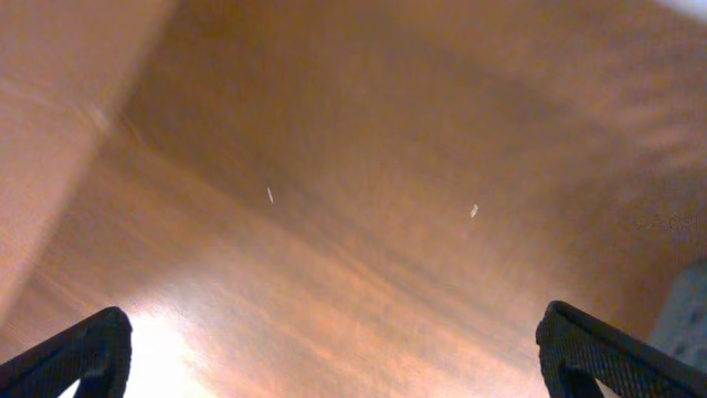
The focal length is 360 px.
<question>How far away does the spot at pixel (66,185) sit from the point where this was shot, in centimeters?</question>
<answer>I'd say 43.0 centimeters.</answer>
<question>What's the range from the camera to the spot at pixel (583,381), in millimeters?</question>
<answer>Somewhere near 83 millimeters.</answer>
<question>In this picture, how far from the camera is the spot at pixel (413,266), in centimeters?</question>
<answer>Depth: 39.6 centimeters.</answer>
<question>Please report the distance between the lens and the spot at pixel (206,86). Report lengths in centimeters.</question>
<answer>Approximately 42.0 centimeters.</answer>
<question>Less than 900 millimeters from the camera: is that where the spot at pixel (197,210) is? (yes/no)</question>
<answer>Yes</answer>
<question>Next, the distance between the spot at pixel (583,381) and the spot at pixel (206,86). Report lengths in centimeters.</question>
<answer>That's roughly 44.4 centimeters.</answer>
